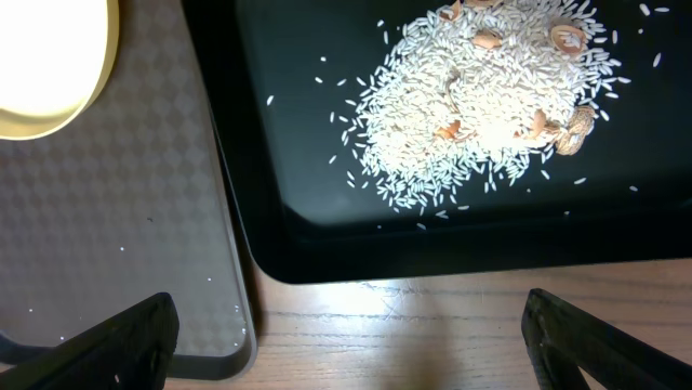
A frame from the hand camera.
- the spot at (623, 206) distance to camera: 205 millimeters.
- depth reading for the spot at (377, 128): 214 millimeters.
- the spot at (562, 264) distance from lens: 178 millimeters.
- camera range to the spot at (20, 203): 283 millimeters.
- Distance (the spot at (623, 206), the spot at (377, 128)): 152 millimeters.
